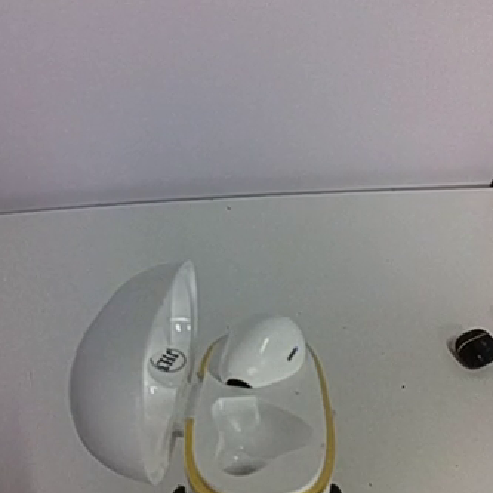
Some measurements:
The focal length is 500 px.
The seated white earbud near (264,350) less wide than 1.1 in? Yes
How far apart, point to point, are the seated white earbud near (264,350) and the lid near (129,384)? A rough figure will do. Roughly 1 in
